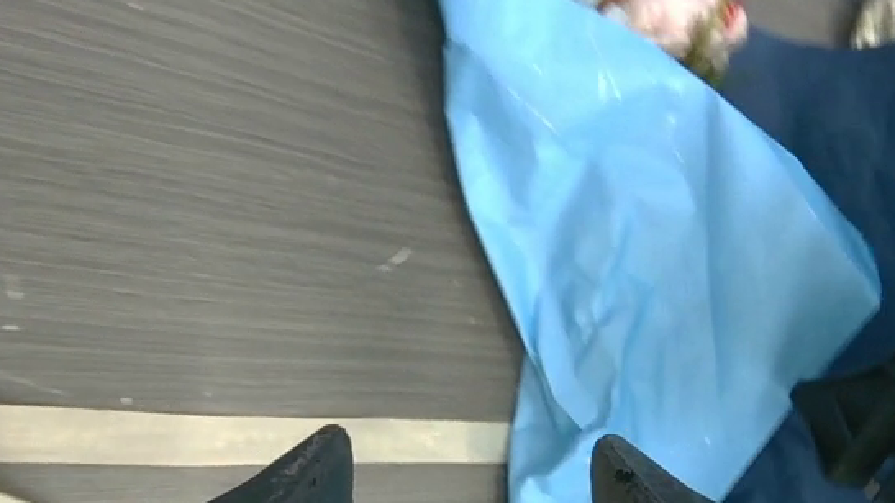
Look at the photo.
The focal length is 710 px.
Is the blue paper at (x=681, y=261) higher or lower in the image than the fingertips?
Higher
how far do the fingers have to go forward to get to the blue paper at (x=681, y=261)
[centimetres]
22.6 cm
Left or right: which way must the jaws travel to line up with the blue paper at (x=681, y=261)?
Right
